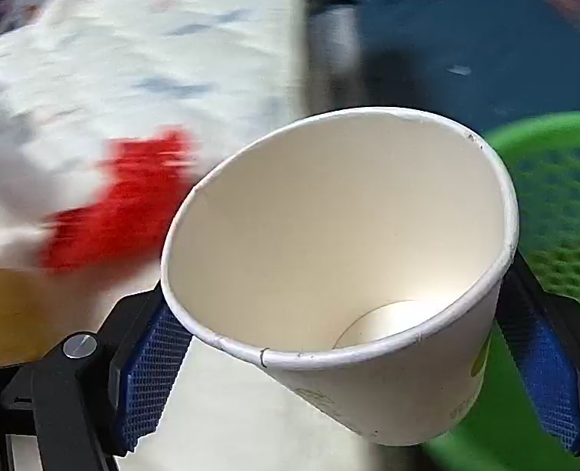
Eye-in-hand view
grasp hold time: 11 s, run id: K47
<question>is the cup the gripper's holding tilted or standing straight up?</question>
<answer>tilted</answer>
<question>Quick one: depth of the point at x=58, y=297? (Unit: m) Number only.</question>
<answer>0.253</answer>
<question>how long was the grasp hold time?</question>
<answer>11 s</answer>
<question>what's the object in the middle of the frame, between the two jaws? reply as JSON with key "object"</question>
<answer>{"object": "paper cup"}</answer>
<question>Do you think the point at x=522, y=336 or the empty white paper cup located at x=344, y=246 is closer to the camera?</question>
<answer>point at x=522, y=336</answer>
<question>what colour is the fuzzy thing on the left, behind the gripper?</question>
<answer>bright red</answer>
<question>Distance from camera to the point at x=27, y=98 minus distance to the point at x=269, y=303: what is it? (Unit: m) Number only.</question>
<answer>0.316</answer>
